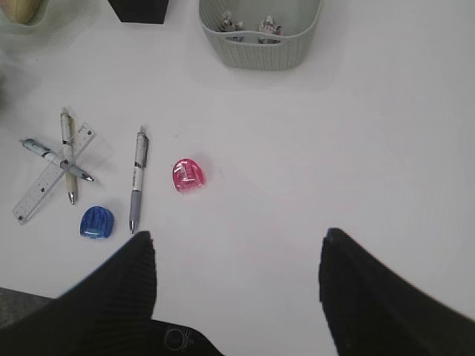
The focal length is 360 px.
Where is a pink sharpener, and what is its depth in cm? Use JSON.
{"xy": [187, 176], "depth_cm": 46.9}
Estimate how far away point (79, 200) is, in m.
0.495
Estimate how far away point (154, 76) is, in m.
0.545
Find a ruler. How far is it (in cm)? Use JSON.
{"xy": [52, 174], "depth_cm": 49.2}
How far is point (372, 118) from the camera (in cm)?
48.0
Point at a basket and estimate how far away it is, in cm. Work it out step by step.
Position in the image: (260, 46)
Edges: (205, 35), (313, 35)
Apparent size = 313 - 205 = 108 px
Physical size ≈ 13.3 cm
Depth = focal length × physical size / apparent size = 360 × 13.3 / 108 = 44.3 cm
